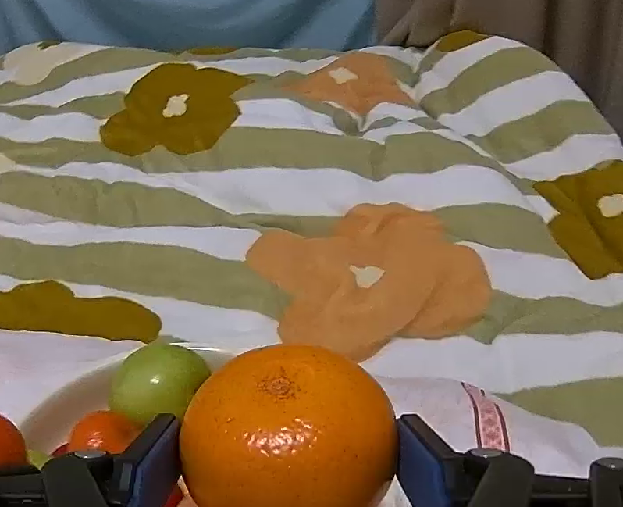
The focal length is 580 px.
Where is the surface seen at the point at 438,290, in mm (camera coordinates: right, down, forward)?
(139, 40, 630)

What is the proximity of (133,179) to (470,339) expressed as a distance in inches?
20.28

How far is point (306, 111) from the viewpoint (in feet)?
2.793

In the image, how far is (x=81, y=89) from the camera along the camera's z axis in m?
1.029

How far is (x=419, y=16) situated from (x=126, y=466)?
1164 millimetres

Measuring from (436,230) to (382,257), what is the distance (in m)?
0.079

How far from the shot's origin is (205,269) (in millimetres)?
661

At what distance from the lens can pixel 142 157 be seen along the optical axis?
0.857 m

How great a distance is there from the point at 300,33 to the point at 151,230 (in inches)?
34.51

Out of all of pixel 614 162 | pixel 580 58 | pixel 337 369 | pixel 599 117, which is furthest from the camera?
pixel 580 58

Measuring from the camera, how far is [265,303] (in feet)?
2.071

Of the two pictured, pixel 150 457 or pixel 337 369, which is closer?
pixel 150 457

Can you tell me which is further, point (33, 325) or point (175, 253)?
point (175, 253)

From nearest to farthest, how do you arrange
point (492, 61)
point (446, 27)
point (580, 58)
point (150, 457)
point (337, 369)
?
point (150, 457) < point (337, 369) < point (492, 61) < point (446, 27) < point (580, 58)

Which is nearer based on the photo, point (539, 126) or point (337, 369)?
point (337, 369)

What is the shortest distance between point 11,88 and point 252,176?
70.5 centimetres

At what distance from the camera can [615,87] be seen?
1.168 m

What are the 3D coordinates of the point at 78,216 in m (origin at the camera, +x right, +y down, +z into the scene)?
(-0.324, -0.056, 0.770)

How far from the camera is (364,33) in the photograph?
1.393 metres

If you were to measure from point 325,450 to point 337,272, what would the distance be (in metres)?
0.552

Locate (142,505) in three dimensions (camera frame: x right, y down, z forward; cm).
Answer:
(-3.1, 4.6, 9.7)

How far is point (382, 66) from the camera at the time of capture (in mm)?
1105

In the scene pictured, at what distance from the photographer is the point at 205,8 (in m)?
1.372
